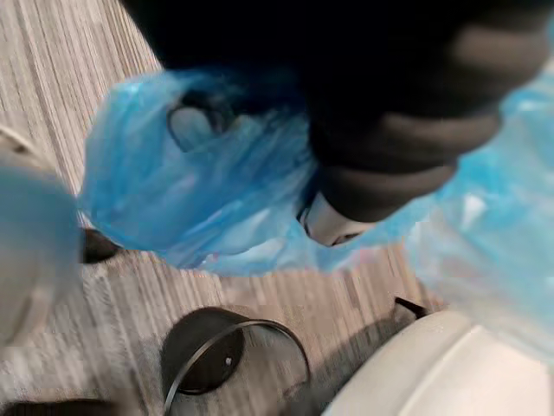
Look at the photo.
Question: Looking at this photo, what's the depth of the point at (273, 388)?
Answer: About 65.8 cm from the camera.

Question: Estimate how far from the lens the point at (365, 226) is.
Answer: The point at (365, 226) sits about 8.3 cm away.

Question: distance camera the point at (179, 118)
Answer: I'd say 7.9 cm.

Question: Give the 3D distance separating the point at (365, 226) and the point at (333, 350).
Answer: Best guess: 78.7 cm.

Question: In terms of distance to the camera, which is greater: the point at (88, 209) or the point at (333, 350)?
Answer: My answer is the point at (333, 350).

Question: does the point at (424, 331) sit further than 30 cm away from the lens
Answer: yes

